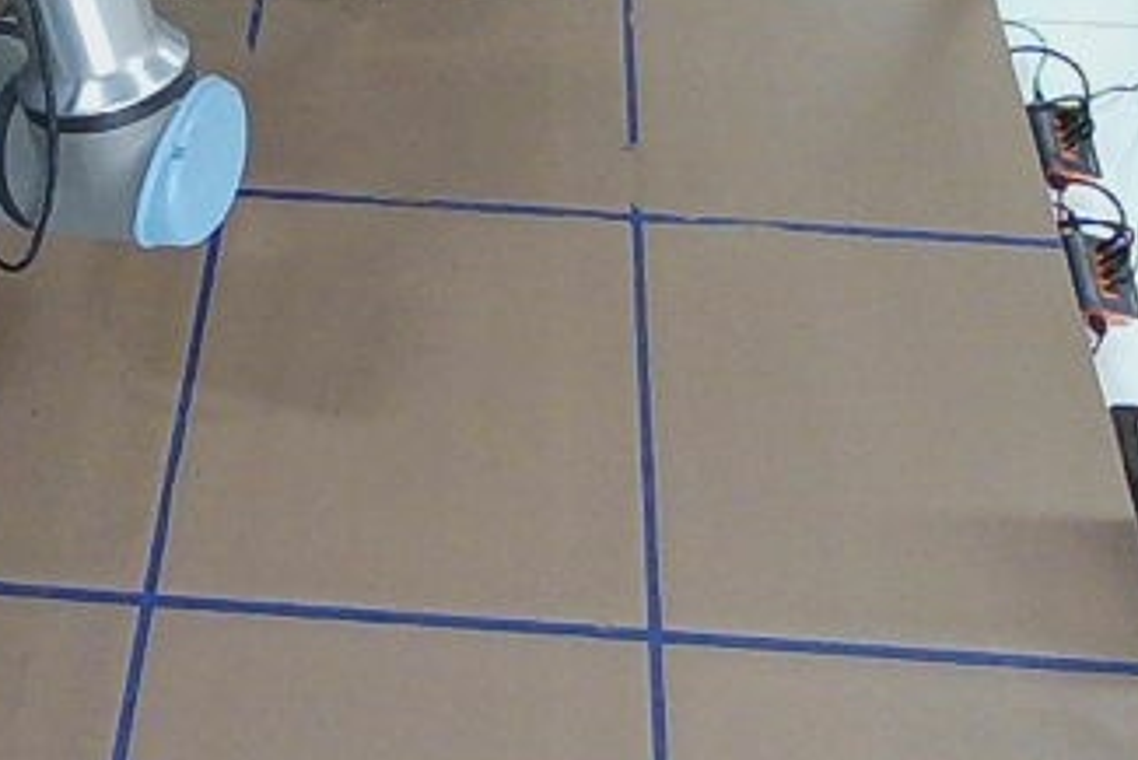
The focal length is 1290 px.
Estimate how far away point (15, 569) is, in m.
1.038
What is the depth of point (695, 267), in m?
1.209
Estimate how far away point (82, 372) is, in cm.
114.5
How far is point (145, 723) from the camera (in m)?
0.972
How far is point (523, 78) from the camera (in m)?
1.342
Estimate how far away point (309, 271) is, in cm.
120.1
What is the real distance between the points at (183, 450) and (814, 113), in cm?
71.2
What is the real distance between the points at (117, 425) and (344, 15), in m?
0.524
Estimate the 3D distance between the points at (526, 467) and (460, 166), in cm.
32.6
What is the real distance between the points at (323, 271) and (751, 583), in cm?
45.9
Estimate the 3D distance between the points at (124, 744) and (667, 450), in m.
0.494
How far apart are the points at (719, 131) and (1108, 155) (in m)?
0.461
